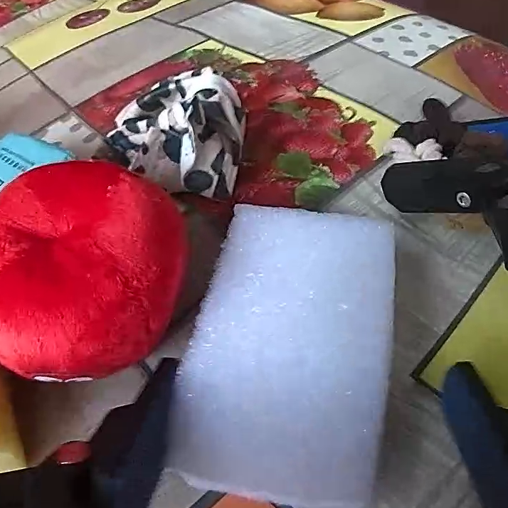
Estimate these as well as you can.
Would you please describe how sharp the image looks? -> The image is somewhat soft and slightly blurry, especially around the gripper fingers.
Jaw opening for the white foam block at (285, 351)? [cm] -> 5 cm
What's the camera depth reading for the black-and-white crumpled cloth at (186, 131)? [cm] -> 15 cm
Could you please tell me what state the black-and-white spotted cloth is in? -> Crumpled and bunched up
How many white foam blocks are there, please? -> There is one white foam block.
